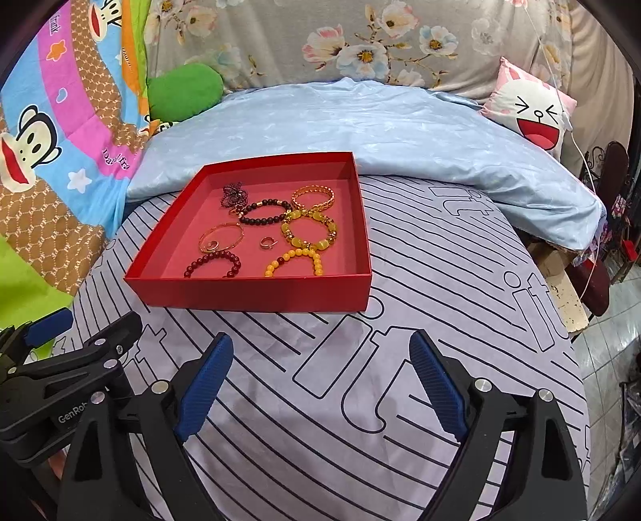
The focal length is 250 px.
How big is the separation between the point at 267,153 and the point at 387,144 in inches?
8.33

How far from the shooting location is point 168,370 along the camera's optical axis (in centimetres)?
18.2

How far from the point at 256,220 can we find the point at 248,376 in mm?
194

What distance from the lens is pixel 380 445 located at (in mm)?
141

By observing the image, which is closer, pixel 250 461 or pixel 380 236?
pixel 250 461

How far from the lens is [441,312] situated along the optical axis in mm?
208

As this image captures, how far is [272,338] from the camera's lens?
204mm

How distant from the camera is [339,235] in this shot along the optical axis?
0.923ft

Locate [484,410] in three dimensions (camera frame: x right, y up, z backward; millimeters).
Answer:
(47, -40, -51)

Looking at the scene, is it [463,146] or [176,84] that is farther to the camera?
[176,84]

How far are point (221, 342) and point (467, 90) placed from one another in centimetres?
124.6

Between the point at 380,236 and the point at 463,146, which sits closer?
the point at 380,236

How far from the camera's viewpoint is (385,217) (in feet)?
0.989

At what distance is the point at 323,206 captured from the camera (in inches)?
12.35

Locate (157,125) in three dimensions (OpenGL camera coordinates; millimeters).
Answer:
(-597, 525, -639)

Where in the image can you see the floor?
(601,361)

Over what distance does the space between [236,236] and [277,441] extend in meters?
0.233

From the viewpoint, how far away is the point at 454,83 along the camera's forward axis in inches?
29.29
